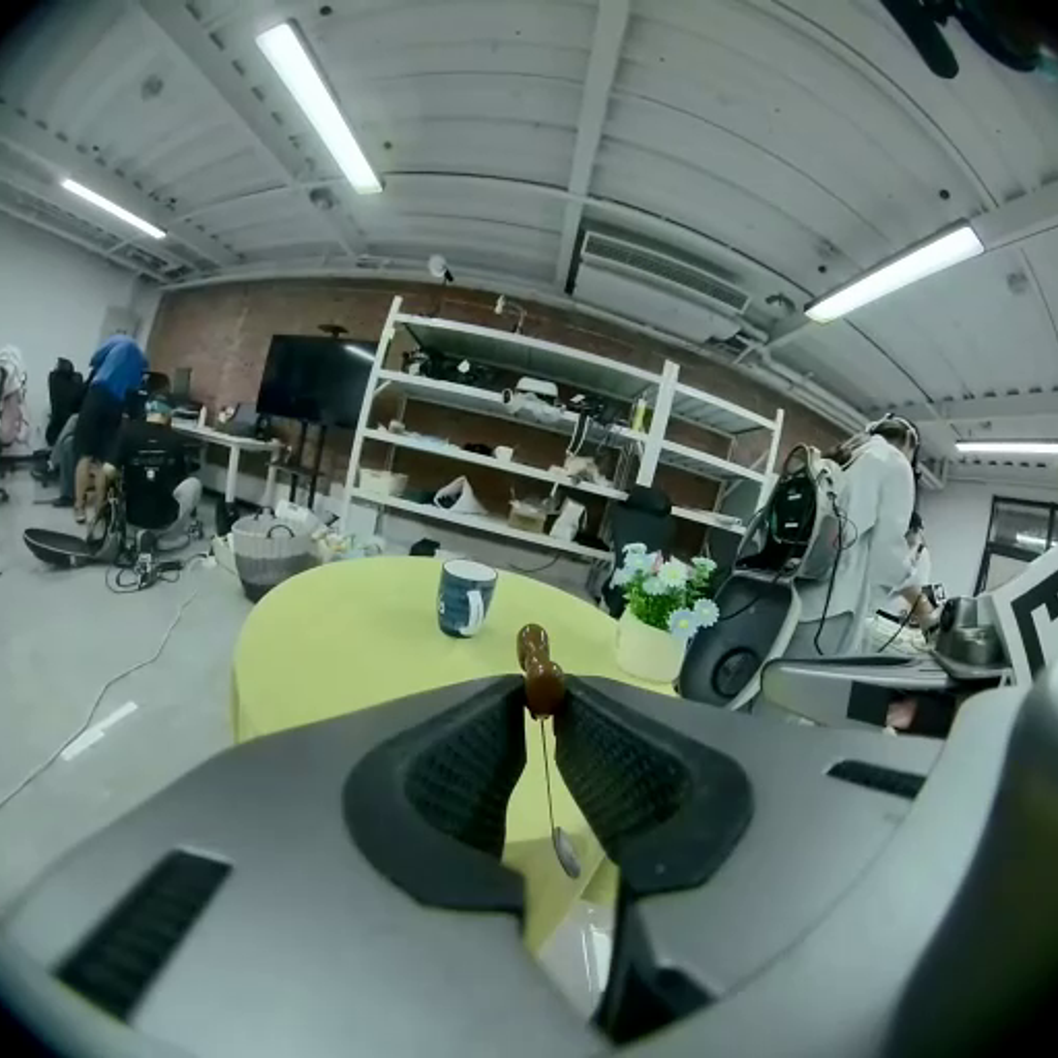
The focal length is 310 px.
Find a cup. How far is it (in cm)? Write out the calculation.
Position in the image: (468, 581)
Edge pixels: (438, 593), (488, 605)
Size in pixels = sqrt((488 - 438)^2 + (605 - 593)^2) = 51 px
Real size ≈ 7.1 cm
Distance from the camera = focal length * real size / size in pixels = 310 * 7.1 / 51 = 43.2 cm
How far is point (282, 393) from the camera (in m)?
2.356
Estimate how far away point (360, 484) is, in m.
2.232
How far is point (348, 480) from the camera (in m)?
2.188
